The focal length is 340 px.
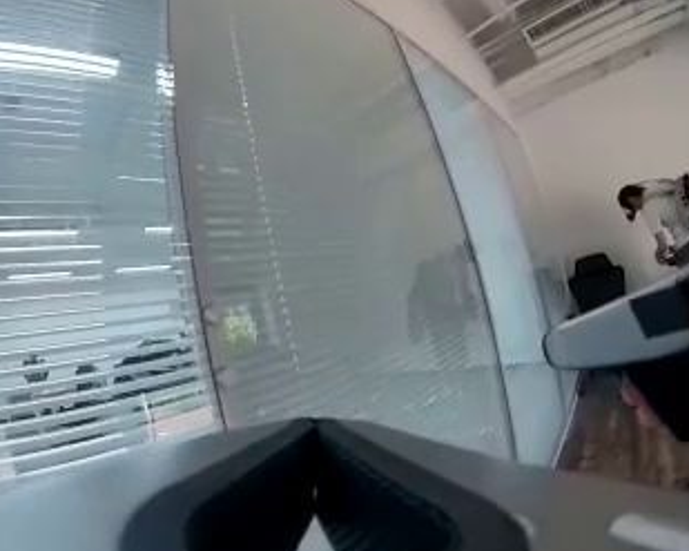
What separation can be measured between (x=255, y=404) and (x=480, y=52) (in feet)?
10.579

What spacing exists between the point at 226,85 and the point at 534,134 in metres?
2.916

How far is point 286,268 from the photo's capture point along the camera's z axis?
0.553 metres

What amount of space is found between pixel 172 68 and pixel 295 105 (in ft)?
0.878

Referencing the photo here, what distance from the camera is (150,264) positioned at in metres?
0.398

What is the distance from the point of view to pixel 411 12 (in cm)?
148.4

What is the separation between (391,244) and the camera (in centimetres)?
78.3

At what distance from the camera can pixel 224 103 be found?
531 mm

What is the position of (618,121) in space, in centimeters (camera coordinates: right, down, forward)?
(225.9, -122.2, 220.0)

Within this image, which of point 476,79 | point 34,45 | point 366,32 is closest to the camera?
point 34,45

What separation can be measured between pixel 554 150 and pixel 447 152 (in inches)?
79.03

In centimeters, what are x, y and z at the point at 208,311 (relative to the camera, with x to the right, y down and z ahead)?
(-18.7, 5.1, 44.1)

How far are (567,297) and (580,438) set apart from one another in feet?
3.854

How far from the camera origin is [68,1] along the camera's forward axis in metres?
0.343

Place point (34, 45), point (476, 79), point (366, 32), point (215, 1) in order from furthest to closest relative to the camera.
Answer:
point (476, 79) → point (366, 32) → point (215, 1) → point (34, 45)

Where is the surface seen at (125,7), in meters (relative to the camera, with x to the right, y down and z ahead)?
(-0.377, -0.471, 0.420)

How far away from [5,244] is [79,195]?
0.357ft

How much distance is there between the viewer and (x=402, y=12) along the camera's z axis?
137.2cm

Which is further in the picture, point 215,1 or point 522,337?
point 522,337

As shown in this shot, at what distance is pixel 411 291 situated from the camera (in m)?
0.799

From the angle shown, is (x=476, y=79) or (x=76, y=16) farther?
(x=476, y=79)

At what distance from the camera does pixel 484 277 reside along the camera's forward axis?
1.153 meters

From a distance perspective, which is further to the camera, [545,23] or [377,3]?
[545,23]
